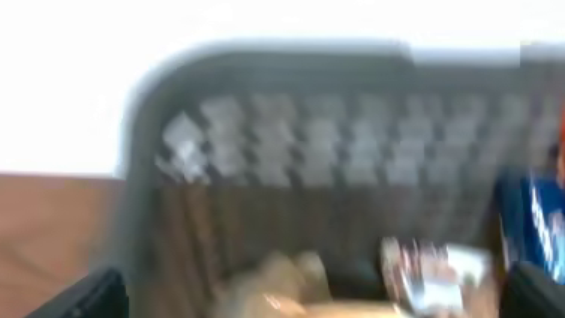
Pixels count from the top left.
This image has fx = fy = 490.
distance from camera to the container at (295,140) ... 0.357 m.
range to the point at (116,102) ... 0.493 m.
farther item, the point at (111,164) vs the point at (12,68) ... The point at (111,164).
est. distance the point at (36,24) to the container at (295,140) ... 0.256 m.
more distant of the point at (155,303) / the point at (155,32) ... The point at (155,32).
